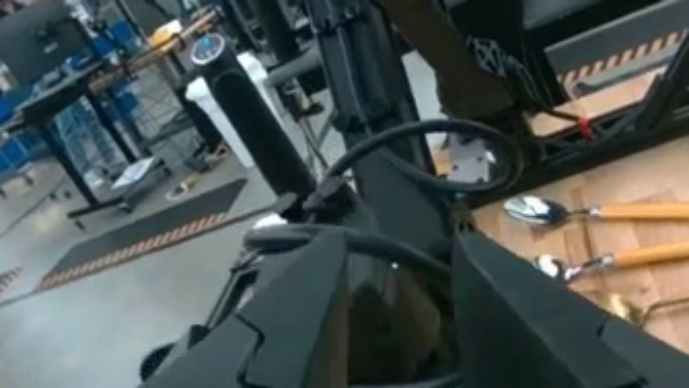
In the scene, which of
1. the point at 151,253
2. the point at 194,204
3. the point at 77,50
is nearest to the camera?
the point at 151,253

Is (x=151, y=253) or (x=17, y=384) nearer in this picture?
(x=17, y=384)

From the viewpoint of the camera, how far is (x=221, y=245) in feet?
10.83

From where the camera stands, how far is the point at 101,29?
177.97 inches

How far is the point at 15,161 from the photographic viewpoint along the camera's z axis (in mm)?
5475

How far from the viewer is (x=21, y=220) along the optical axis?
5.52m

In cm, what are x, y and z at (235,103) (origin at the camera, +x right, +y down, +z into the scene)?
(-34.1, -28.5, 207.0)

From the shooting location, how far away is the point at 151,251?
12.076 feet

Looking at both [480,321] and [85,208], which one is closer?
[480,321]

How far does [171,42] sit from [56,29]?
0.74 m

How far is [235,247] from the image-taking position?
3.20m

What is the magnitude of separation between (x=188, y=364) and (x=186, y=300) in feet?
9.88

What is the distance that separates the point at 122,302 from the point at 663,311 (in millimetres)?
3122

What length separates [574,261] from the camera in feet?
1.90

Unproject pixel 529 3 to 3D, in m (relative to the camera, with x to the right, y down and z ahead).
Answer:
(0.303, -0.314, 1.072)

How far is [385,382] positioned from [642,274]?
1.058 ft

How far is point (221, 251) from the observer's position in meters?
3.23

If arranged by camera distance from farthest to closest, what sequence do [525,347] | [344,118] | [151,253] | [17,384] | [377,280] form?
[151,253] → [17,384] → [344,118] → [377,280] → [525,347]

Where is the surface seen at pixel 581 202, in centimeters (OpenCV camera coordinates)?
(22.9, 0.7, 64.9)

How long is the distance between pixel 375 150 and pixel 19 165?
581.5 cm

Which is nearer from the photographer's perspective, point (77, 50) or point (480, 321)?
point (480, 321)

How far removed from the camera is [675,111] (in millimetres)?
667

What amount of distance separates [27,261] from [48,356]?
170.7 cm
